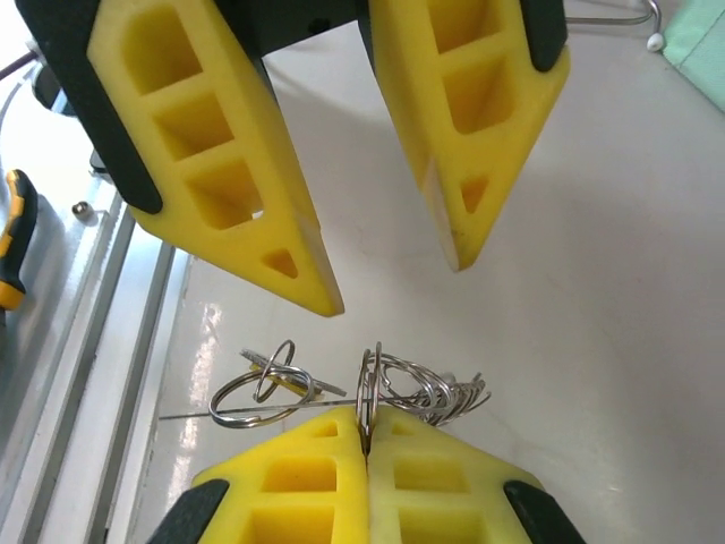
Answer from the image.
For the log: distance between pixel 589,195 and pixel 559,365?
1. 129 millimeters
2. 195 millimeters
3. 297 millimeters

1

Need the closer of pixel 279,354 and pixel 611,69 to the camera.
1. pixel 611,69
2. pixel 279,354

2

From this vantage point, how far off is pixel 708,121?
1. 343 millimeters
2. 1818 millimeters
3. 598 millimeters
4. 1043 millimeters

1

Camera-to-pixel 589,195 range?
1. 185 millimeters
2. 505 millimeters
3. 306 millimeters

3

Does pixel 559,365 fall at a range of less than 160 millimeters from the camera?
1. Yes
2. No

2

